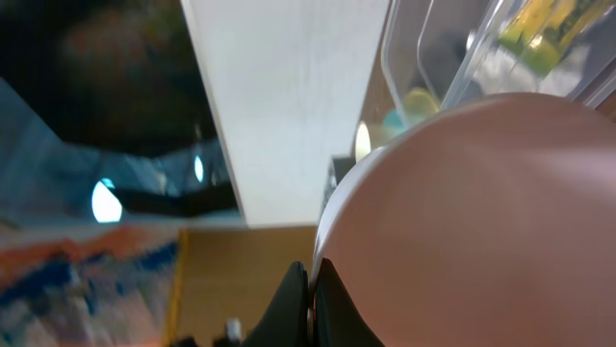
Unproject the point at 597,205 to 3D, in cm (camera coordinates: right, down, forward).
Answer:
(9.7, 1.1, 10.3)

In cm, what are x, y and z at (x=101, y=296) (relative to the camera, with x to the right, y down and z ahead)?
(-74.5, 45.4, 113.0)

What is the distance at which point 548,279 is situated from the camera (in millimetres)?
111

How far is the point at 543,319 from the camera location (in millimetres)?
111

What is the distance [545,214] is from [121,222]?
1.459m

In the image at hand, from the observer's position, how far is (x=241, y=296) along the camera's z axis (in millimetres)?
1142

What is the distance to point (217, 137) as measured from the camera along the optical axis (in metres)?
0.835

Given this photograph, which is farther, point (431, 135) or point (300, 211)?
point (300, 211)

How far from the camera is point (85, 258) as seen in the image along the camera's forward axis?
1.198 meters

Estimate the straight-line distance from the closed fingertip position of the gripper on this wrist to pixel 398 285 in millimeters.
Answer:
38

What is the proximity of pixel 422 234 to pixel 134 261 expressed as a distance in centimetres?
133.7

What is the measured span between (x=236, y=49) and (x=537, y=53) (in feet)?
1.760

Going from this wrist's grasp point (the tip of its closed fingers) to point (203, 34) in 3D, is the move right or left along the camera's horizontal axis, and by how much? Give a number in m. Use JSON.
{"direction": "left", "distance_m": 0.195}

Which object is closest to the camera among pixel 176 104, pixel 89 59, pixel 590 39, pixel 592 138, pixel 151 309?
pixel 592 138

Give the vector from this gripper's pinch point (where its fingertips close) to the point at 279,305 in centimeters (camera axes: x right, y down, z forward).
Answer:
(-0.5, -0.6, -2.6)

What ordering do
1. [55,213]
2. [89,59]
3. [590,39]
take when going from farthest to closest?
[55,213], [89,59], [590,39]

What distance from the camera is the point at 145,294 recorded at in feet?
3.733

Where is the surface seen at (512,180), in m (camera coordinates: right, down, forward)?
(0.072, 0.003, 0.108)

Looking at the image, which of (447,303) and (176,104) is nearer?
(447,303)

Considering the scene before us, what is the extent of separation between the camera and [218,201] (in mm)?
1247

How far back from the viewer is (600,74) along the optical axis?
189mm

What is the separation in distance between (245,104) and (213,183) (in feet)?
1.729

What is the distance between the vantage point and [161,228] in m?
1.272

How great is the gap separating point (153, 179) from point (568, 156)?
1.292m

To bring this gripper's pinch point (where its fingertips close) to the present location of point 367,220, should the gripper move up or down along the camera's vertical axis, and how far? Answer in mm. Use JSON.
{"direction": "up", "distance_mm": 19}

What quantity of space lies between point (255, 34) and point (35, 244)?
1283mm

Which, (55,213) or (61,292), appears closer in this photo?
(61,292)
